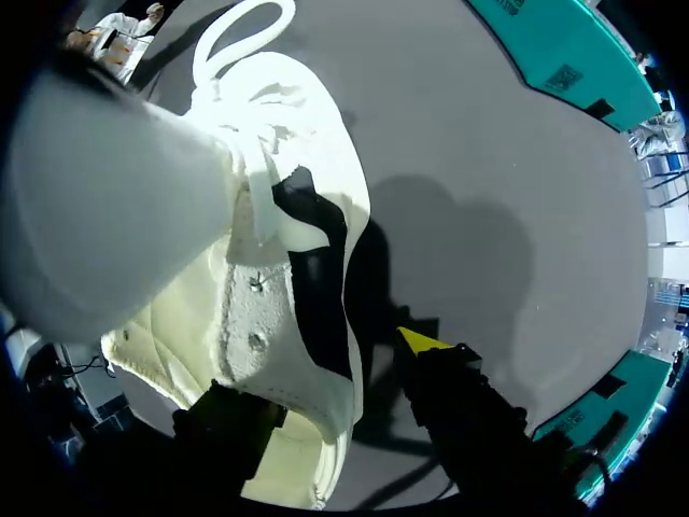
The spot at pixel (468,145) lies at roughly 149 mm from the camera.
In the real scene, the spot at pixel (361,237) and the spot at pixel (524,353) are separated by 180 mm, point to point.
The segment joining the spot at pixel (532,232) and the spot at pixel (468,145) has a length of 89 mm.
The z-distance from the camera to the spot at pixel (361,237) is 153 mm.
Looking through the camera, the spot at pixel (451,177) is about 149 mm away.
